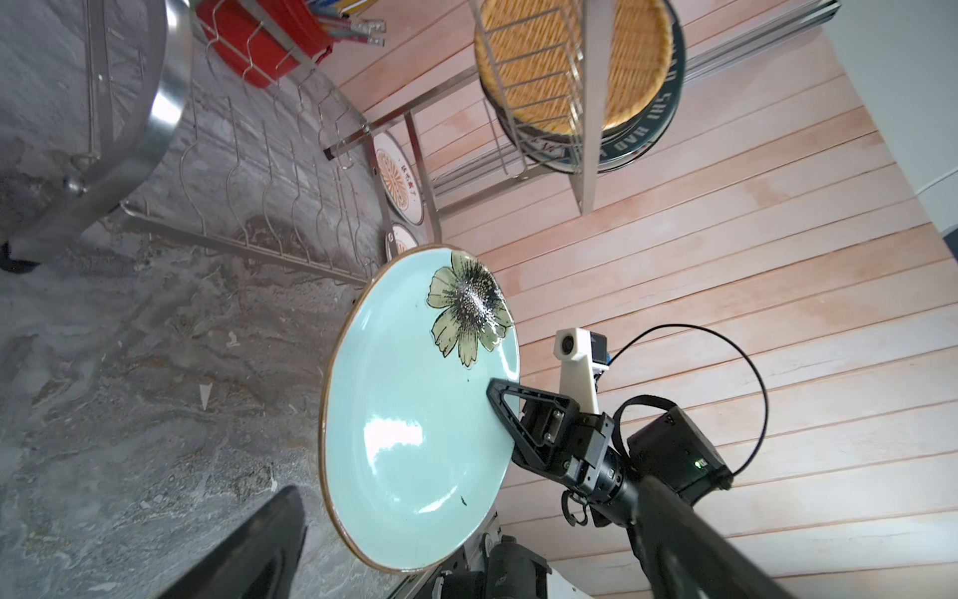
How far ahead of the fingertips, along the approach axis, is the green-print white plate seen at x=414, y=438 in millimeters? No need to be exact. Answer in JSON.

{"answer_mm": 103}

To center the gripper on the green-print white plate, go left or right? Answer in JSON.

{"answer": "left"}

